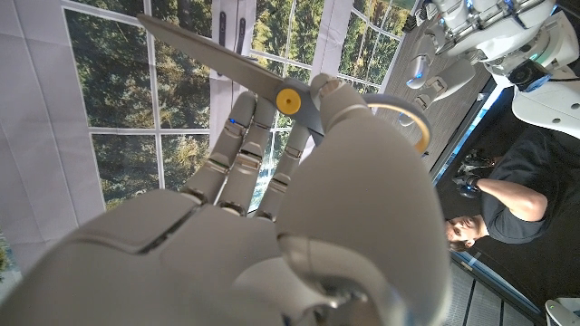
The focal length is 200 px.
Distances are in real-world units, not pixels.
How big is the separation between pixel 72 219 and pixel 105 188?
0.089 meters

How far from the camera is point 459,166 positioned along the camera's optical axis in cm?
172.3

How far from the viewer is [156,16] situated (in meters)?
0.393

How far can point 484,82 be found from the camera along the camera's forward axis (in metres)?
1.477

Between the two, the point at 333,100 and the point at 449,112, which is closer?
the point at 333,100

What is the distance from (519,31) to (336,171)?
0.971ft

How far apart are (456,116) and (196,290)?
6.909 ft

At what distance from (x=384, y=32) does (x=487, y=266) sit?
189.9 cm

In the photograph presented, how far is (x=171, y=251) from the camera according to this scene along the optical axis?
55 mm

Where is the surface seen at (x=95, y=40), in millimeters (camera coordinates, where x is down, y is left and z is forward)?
(-215, 355, 362)

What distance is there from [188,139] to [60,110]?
0.721ft

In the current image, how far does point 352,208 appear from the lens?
51mm

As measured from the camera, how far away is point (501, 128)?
1.503 meters

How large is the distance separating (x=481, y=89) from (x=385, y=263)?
2078 mm

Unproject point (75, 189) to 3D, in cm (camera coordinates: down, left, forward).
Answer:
(3.9, 46.4, 43.0)

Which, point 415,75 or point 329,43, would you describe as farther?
point 329,43

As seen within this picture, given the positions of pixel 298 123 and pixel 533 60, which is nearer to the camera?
pixel 298 123

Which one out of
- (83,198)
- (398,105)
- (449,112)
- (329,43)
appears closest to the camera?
(398,105)

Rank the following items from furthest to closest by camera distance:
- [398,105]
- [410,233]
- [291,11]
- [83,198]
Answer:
[291,11]
[83,198]
[398,105]
[410,233]

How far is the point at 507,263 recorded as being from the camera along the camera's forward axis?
154.6 cm

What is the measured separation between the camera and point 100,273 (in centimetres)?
4.8

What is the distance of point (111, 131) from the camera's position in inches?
16.82

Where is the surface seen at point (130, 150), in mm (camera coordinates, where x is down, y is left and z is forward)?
(-40, 370, 457)
